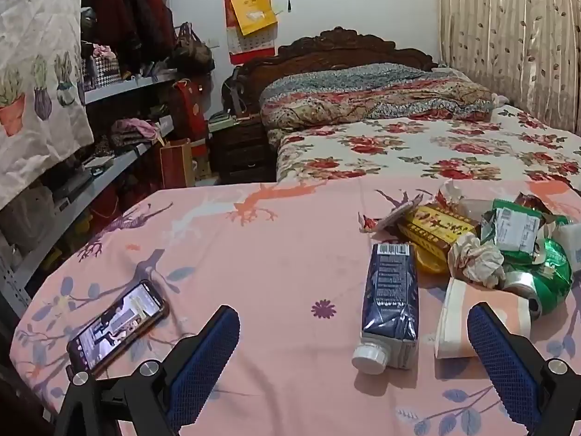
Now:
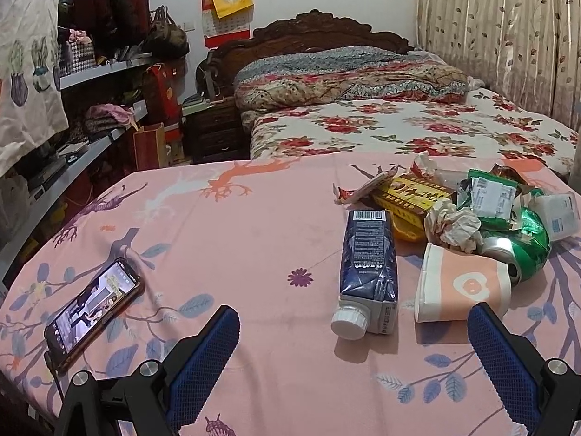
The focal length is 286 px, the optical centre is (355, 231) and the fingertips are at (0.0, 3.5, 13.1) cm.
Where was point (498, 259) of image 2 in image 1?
[520, 294]
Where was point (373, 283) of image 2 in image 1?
[395, 321]
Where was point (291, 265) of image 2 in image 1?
[315, 295]
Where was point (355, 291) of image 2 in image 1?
[376, 328]
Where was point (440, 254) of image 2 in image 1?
[462, 291]
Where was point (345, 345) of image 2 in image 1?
[365, 378]
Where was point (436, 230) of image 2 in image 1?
[459, 265]
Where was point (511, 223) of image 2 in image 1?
[535, 256]
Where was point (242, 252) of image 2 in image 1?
[267, 280]
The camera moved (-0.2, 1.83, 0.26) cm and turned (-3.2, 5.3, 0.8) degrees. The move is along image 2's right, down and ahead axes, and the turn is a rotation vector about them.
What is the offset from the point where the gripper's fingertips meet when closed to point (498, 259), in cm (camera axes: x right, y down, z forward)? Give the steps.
Same point in image 1: (520, 294)
Lens distortion: too large to triangulate
Depth by eye: about 25.2 cm
Right of the camera: about 13.9 cm
Down from the camera: about 2.7 cm
Offset = (right, down, depth) - fingertips = (13.9, 2.7, 25.2) - (0.0, 3.5, 13.1) = (13.9, -0.8, 12.1) cm
Between the fingers? no
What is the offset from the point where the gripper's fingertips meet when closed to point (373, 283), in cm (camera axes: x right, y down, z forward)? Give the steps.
Same point in image 1: (395, 321)
Lens distortion: too large to triangulate
Depth by eye: about 21.9 cm
Right of the camera = (x - centre x) * depth / focal length = (373 - 355) * 21.9 / 286 = 1.4 cm
Down from the camera = (y - centre y) * depth / focal length = (283 - 231) * 21.9 / 286 = 4.0 cm
Offset = (right, down, depth) - fingertips = (1.4, 4.0, 21.9) - (0.0, 3.5, 13.1) = (1.4, 0.5, 8.8) cm
Between the fingers? no
